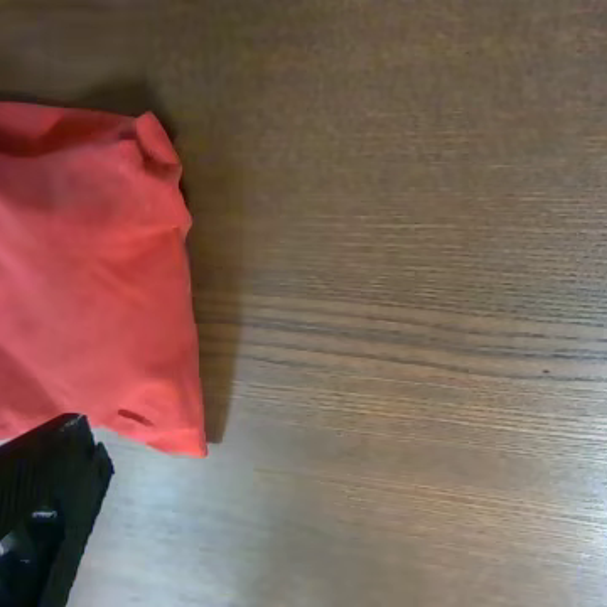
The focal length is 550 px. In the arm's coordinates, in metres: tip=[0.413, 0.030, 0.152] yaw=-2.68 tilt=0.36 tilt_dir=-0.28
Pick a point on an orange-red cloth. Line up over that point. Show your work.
Orange-red cloth: pixel (7, 262)
Spot straight below the gripper: (454, 312)
Offset right in the image: about -0.202 m
Offset up in the image: about 0.021 m
Image right, in the arm's axes = (cos(yaw), sin(yaw)) = (cos(-2.68), sin(-2.68)) = (-0.895, -0.445)
Image up, in the arm's axes = (-sin(yaw), cos(yaw)) = (0.445, -0.895)
Move = offset right * image right + offset up * image up = -0.202 * (-0.895, -0.445) + 0.021 * (0.445, -0.895) = (0.190, 0.071) m
New position = tip + move = (0.413, 0.030) + (0.190, 0.071) = (0.603, 0.101) m
Distance to move = sqrt(0.190^2 + 0.071^2) = 0.203 m
Lined up before the move (within 0.02 m)? 0.203 >= 0.02, so no
